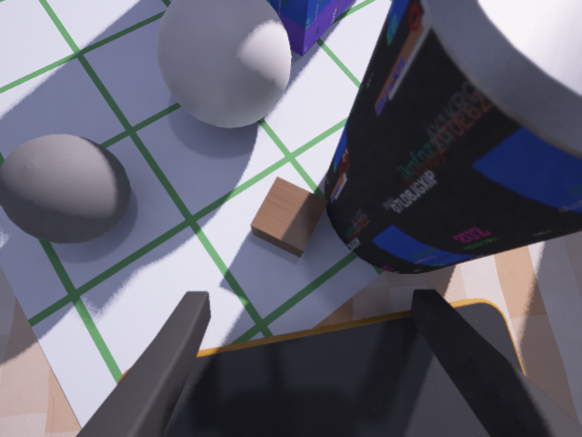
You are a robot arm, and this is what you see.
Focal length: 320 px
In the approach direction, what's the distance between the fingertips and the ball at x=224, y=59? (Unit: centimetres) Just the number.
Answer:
1.7
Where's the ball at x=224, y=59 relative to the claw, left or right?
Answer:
left
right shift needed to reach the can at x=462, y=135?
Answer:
Yes
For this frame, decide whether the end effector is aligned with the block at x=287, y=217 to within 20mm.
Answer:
No
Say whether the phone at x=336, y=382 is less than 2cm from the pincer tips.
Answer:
No
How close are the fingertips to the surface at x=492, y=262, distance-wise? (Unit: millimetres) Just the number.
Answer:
90
